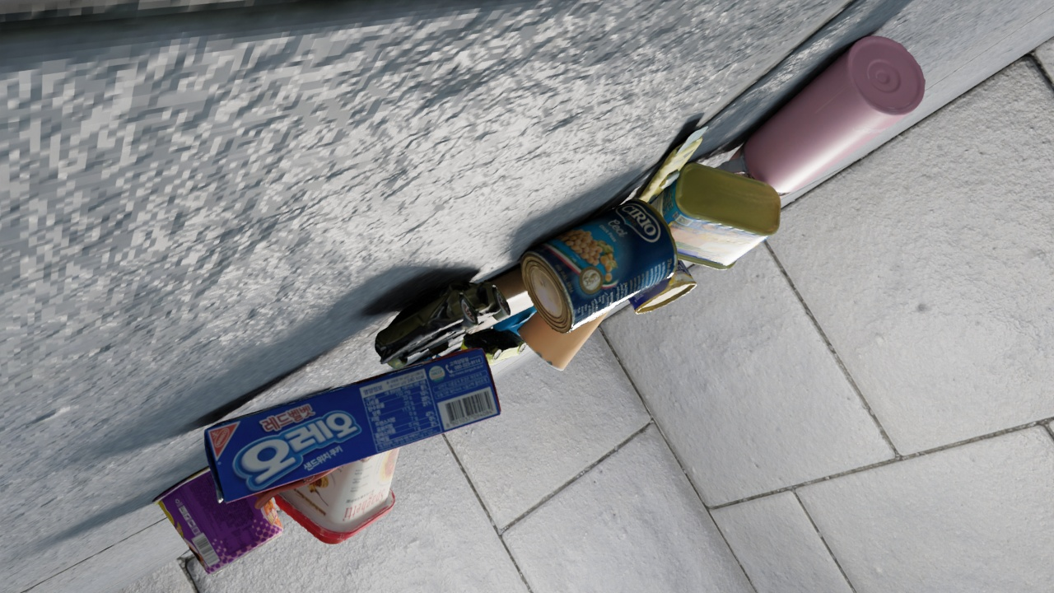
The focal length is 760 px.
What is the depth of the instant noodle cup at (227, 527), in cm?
80.3
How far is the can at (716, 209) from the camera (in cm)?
67.6
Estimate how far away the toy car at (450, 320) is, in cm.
54.2
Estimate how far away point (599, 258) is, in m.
0.589
